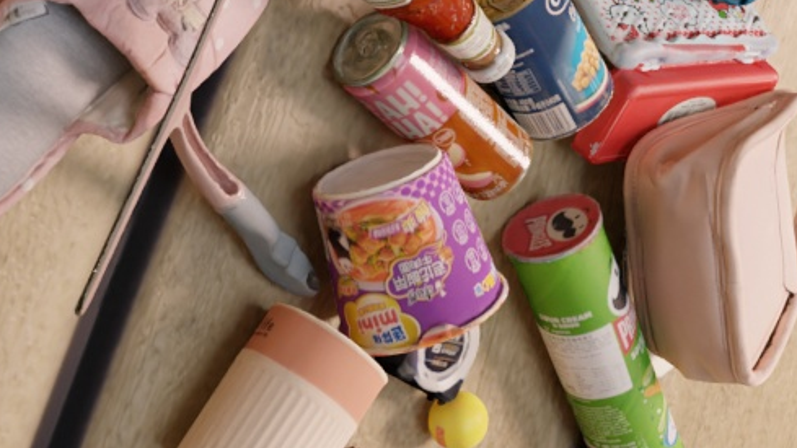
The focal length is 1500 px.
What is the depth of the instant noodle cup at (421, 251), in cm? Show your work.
Edges: (368, 153), (435, 344)
Real span ≈ 12.2 cm
Span in the image = √((435 - 368)² + (344 - 153)²) = 202 px
Depth = focal length · real span / span in the image = 1500 · 12.2 / 202 = 90.6 cm
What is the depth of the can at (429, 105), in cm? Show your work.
Edges: (344, 29), (522, 179)
Real span ≈ 14.6 cm
Span in the image = √((522 - 344)² + (179 - 29)²) = 233 px
Depth = focal length · real span / span in the image = 1500 · 14.6 / 233 = 94.0 cm
